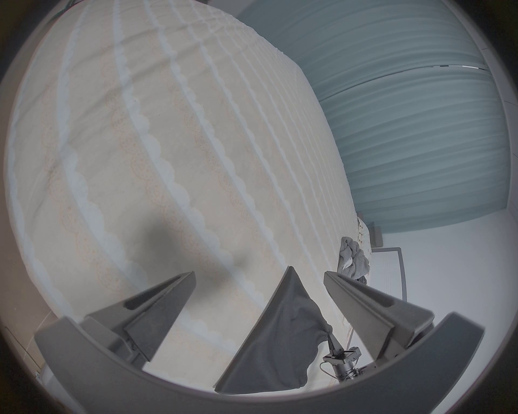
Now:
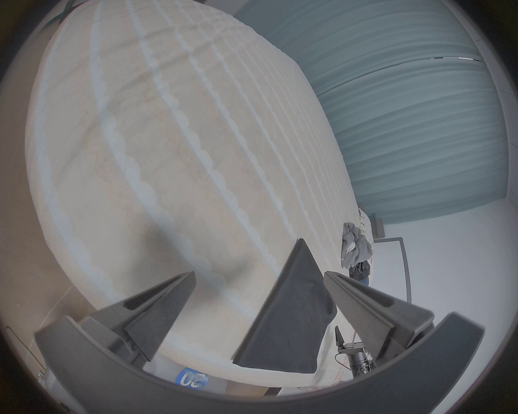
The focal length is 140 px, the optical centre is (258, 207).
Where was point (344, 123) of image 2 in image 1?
[345, 130]
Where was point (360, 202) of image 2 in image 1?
[360, 210]
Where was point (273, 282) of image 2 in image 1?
[259, 317]
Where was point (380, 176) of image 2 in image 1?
[380, 184]
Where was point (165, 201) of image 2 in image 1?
[134, 252]
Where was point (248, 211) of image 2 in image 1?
[231, 250]
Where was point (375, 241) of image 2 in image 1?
[373, 250]
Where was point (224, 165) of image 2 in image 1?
[204, 199]
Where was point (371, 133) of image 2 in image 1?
[373, 141]
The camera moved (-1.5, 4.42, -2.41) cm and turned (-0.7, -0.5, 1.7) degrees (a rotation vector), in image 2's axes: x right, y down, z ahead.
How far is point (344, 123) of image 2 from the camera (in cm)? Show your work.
Match in image 1: (345, 130)
Lens distortion: too large to triangulate
Depth by eye: about 112.3 cm
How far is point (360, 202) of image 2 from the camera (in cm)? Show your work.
Match in image 1: (360, 210)
Lens distortion: too large to triangulate
Depth by eye: about 151.4 cm
